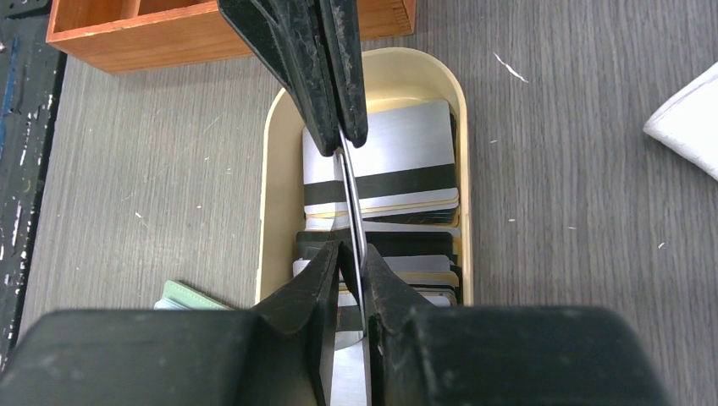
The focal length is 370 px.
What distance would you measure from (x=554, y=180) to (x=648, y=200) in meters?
0.04

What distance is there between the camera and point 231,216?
0.24m

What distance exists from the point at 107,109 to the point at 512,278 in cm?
33.3

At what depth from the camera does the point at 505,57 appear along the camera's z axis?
7.87 inches

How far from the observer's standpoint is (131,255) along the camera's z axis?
0.27 meters

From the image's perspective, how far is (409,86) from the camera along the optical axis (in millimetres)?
198

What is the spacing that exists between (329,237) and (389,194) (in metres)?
0.04

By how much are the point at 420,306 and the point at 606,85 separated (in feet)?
0.56

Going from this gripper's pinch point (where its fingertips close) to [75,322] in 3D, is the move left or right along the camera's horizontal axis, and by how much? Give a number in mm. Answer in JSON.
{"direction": "left", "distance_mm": 23}

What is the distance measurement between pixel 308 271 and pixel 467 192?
8.0cm

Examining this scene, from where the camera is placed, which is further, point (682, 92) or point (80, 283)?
point (80, 283)

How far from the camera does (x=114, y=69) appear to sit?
0.30 meters

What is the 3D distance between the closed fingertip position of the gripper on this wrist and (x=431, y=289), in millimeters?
50

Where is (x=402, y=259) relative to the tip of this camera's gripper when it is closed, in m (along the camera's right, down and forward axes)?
(0.027, 0.008, 0.033)

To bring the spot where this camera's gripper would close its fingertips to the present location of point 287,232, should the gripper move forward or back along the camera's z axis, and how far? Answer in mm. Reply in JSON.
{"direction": "forward", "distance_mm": 51}

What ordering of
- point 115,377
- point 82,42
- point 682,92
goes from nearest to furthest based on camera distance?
point 115,377, point 682,92, point 82,42

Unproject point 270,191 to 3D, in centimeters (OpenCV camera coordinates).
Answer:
(-4.4, -0.8, 19.0)

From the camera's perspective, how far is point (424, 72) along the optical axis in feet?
0.59

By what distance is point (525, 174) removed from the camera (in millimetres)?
188

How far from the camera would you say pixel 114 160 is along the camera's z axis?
29.2 centimetres

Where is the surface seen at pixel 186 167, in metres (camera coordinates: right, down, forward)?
(-0.122, -0.029, 0.265)

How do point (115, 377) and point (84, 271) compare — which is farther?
point (84, 271)

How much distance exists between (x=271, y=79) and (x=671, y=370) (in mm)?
267

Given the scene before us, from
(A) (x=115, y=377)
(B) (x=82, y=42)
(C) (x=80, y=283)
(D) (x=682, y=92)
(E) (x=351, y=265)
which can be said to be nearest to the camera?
(A) (x=115, y=377)

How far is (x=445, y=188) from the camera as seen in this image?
185 mm

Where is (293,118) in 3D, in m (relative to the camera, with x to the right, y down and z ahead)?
(-0.035, -0.051, 0.211)

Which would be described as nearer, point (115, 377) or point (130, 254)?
point (115, 377)
